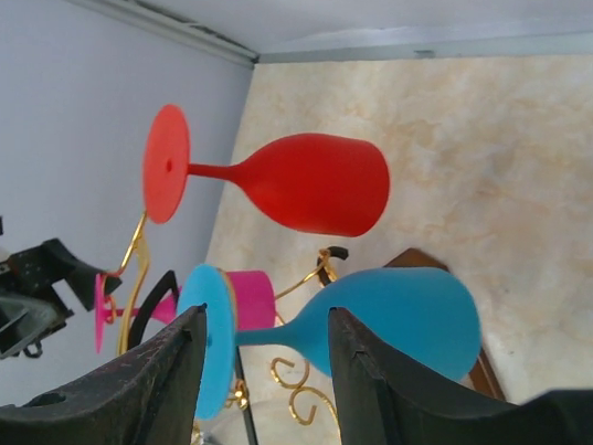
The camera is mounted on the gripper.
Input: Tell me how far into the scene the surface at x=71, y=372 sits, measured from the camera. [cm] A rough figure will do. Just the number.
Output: 90
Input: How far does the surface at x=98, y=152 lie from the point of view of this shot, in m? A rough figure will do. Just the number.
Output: 0.79
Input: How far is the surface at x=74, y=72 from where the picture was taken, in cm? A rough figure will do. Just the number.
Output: 73
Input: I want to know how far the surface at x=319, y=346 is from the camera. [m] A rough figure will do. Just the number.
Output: 0.24
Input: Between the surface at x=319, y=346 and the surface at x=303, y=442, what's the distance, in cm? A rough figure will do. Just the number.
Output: 39
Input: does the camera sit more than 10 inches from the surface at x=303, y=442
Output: yes
